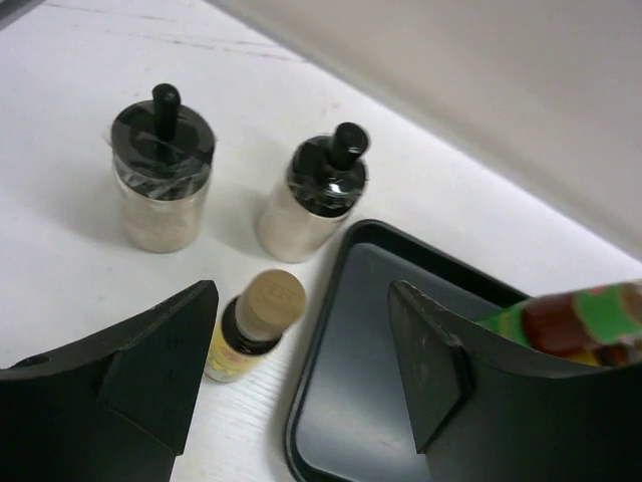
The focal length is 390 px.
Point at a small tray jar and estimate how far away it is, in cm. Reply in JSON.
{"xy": [162, 168], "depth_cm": 23.2}
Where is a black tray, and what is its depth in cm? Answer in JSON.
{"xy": [348, 432], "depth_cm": 31.4}
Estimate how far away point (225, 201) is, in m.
0.361
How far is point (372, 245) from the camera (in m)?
0.398
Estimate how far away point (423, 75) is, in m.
0.482
